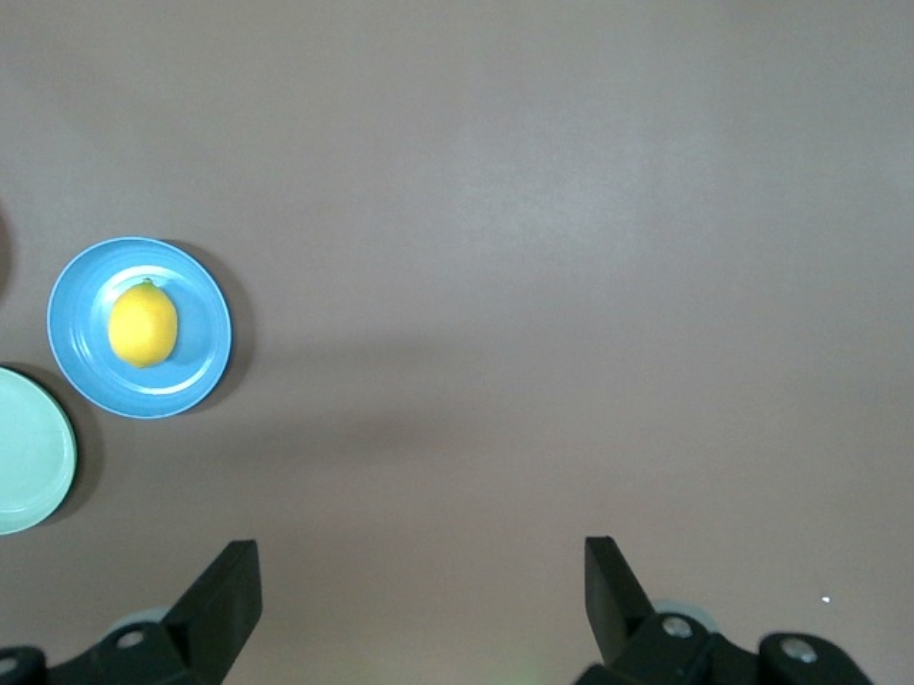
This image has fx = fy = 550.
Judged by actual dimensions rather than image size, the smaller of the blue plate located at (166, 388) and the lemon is the lemon.
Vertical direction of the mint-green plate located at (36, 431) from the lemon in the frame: down
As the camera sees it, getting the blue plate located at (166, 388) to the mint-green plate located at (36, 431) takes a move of 15.3 cm to the left, 4.9 cm down and 0.7 cm forward.
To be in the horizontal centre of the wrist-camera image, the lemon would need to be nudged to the right.
